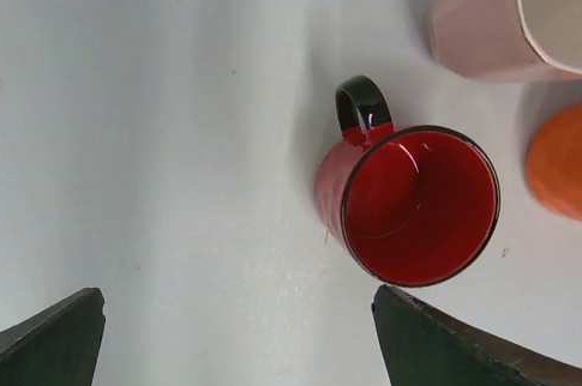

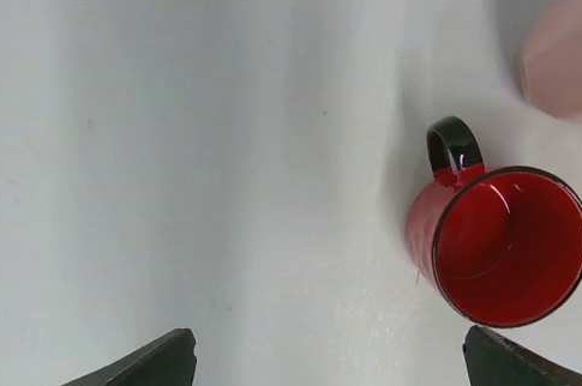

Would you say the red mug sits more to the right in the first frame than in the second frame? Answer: no
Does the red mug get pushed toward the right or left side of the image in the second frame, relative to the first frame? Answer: right
